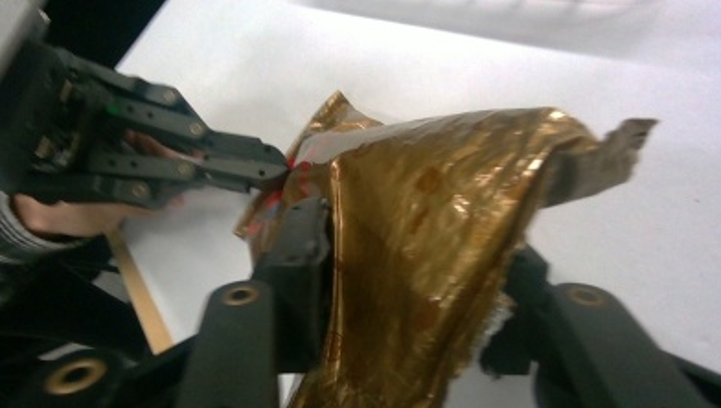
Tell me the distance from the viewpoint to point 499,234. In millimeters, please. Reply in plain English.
The distance from the camera to point 499,234 is 68mm.
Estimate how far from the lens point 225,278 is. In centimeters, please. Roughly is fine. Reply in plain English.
Point 225,278 lies at roughly 22cm from the camera.
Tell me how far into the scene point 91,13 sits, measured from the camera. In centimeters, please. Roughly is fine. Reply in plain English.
Relative to the camera, point 91,13 sits at a depth of 44cm.
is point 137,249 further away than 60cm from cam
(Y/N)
N.
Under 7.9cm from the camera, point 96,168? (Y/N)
N.
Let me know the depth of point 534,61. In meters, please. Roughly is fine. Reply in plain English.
The depth of point 534,61 is 0.17m.
